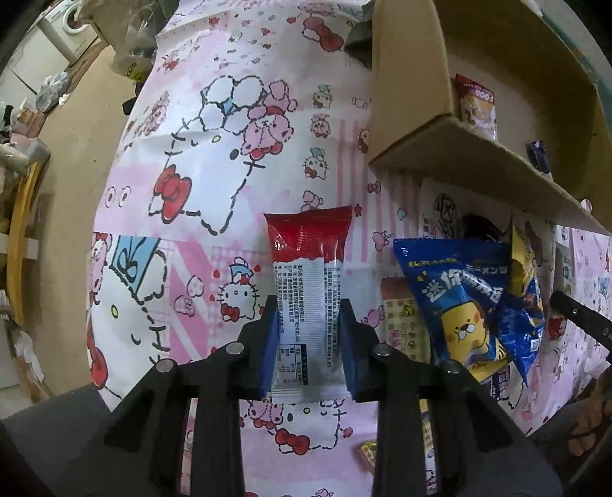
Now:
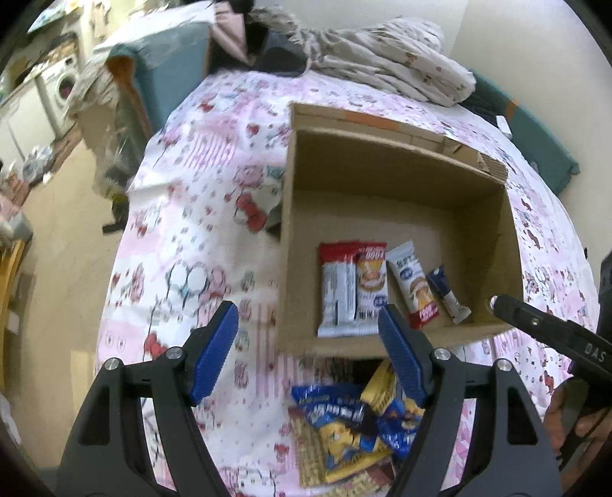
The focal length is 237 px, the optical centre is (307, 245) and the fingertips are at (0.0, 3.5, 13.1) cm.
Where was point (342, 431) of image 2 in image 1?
[477, 321]
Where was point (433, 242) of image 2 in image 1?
[530, 117]
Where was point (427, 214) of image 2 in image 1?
[522, 89]
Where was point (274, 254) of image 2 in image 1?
[360, 72]
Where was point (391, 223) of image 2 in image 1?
[493, 78]
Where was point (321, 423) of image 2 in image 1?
[450, 303]
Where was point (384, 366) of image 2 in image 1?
[518, 226]
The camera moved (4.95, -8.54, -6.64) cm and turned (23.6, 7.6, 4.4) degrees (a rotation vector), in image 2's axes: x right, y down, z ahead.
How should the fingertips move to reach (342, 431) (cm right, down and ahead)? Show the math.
In image 1: (477, 321)
Lens distortion: too large to triangulate
Depth by eye ≈ 14.7 cm
Right of the camera ≈ 2.9 cm
Down from the camera ≈ 15.3 cm
Offset = (right, down, depth) − fingertips = (2.9, 15.3, 14.7) − (0.0, 3.5, 13.1) = (2.9, 11.8, 1.6) cm
Between the fingers? no
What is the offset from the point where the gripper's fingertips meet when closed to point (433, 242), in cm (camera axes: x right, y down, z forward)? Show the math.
In image 1: (530, 117)
Lens distortion: too large to triangulate
Depth by eye ≈ 29.1 cm
Right of the camera ≈ 17.3 cm
Down from the camera ≈ -0.3 cm
Offset = (right, down, depth) − fingertips = (17.3, -0.3, 29.1) − (0.0, 3.5, 13.1) = (17.3, -3.8, 16.0) cm
Between the fingers? no
